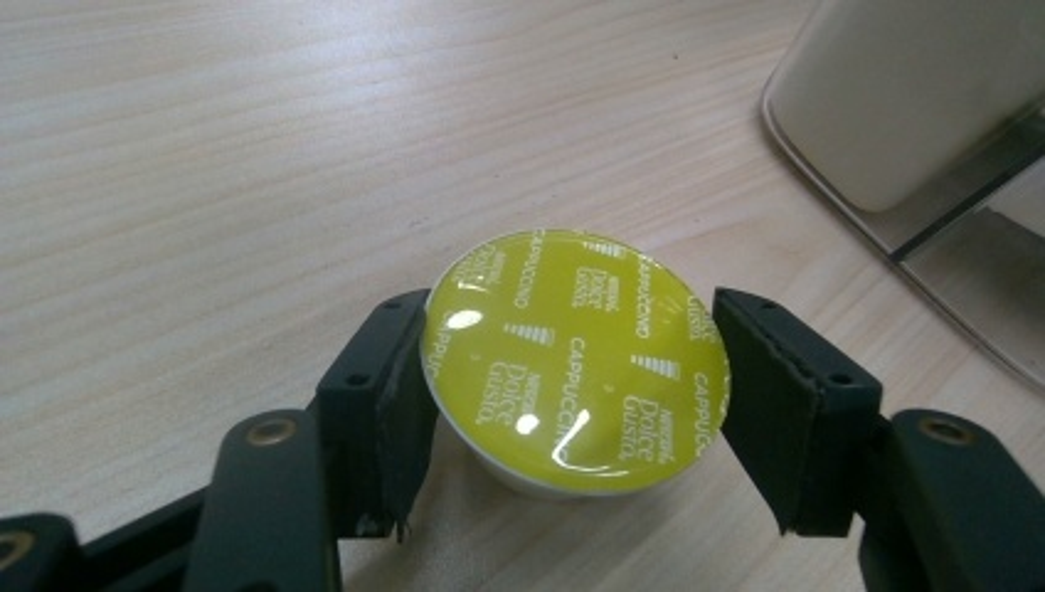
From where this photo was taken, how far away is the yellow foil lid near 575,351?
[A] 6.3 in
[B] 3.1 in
B
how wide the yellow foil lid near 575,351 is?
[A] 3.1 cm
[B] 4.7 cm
B
